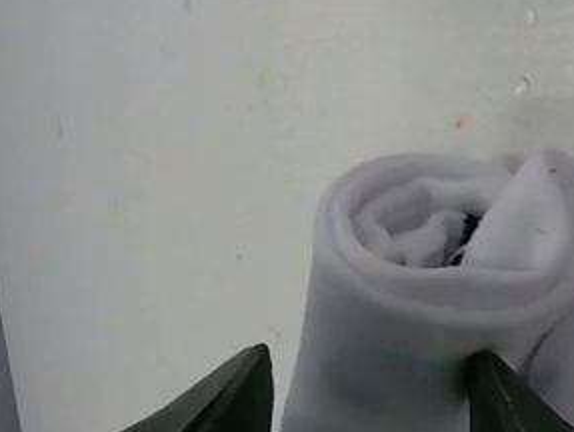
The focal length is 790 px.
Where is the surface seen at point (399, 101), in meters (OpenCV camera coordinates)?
(0.029, -0.029, 0.202)

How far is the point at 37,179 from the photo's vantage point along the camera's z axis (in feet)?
1.663

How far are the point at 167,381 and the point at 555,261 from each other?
0.266 metres

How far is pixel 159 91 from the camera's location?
0.330 meters

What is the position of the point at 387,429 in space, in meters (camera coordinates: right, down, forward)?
(0.021, 0.044, 0.160)

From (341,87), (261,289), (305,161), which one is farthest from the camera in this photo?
(261,289)

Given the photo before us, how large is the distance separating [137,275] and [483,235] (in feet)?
0.855

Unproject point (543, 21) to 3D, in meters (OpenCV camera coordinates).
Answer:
(0.053, -0.040, 0.159)

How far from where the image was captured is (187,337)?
345mm

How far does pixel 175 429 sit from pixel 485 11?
11.7 centimetres

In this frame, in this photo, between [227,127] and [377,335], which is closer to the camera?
[377,335]

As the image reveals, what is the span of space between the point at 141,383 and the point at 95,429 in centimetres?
10.7

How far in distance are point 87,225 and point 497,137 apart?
0.303m

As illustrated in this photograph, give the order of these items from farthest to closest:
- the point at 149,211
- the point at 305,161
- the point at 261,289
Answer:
the point at 149,211 > the point at 261,289 > the point at 305,161

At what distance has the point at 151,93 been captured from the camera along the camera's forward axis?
33.7 cm

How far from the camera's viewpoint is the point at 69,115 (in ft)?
1.419

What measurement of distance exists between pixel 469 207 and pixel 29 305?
0.476 metres

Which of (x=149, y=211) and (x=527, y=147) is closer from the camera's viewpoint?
(x=527, y=147)

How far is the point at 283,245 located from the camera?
263 mm

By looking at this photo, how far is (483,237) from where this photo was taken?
148mm

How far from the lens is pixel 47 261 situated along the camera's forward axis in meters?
0.521

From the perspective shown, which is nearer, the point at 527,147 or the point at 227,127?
the point at 527,147

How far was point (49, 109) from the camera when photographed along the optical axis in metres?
0.462
